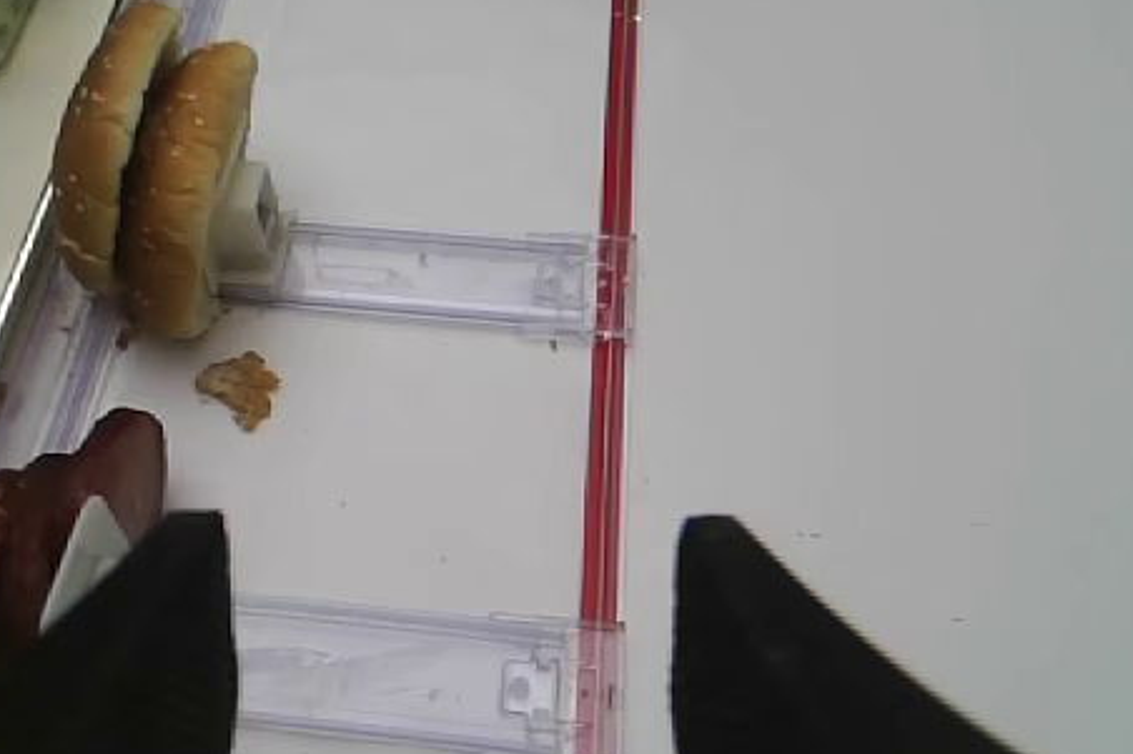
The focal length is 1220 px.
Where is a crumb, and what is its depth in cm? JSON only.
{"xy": [244, 384], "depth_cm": 38.0}
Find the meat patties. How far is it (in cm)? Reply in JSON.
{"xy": [48, 532], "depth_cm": 29.6}
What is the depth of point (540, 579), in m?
0.343
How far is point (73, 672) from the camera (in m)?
0.088
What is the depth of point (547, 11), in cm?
47.4
